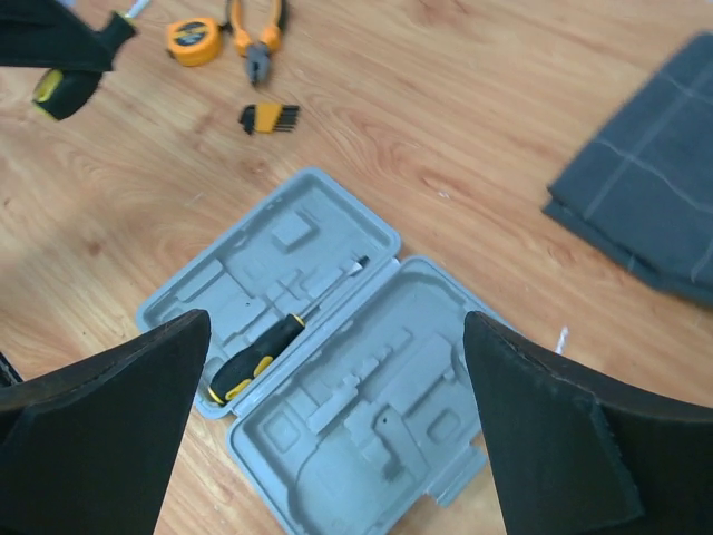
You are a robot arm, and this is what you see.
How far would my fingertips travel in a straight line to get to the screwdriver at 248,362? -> 18.8 cm.
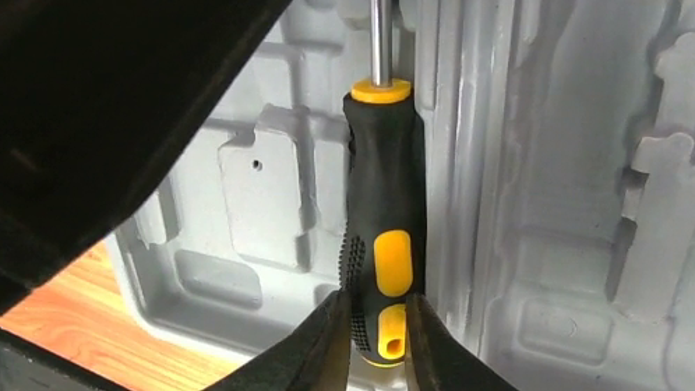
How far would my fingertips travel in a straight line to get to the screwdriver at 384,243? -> 2.1 cm.
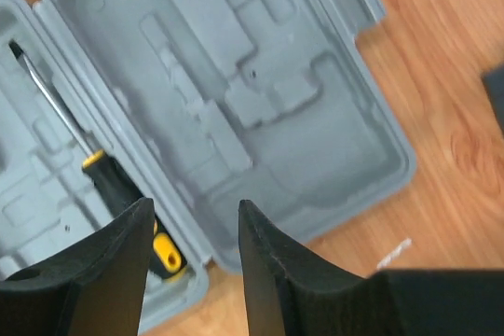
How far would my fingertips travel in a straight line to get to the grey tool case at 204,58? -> 9.1 cm.
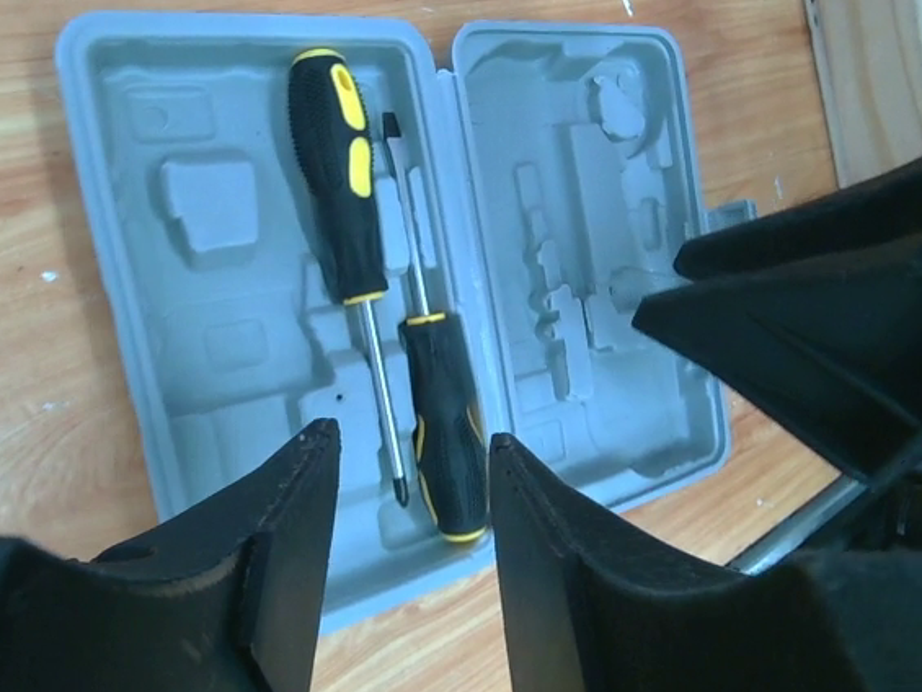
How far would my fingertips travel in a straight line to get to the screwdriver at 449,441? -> 8.0 cm.
